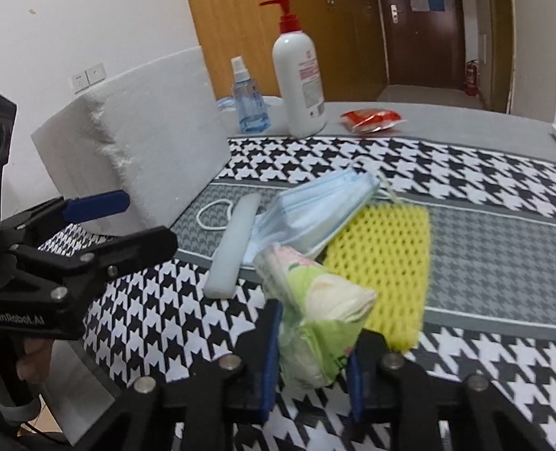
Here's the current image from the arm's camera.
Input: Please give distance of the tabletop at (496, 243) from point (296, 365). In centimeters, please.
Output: ~17 centimeters
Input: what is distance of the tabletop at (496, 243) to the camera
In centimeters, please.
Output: Its depth is about 16 centimeters.
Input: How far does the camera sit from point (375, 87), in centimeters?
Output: 275 centimeters or so.
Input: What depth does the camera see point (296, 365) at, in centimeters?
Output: Around 10 centimeters.
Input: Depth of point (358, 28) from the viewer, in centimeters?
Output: Somewhere near 208 centimeters.
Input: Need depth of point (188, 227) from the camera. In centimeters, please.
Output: Point (188, 227) sits about 27 centimeters away.
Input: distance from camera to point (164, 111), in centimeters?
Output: Estimated at 26 centimeters.
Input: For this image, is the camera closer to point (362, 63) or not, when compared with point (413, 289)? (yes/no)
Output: no
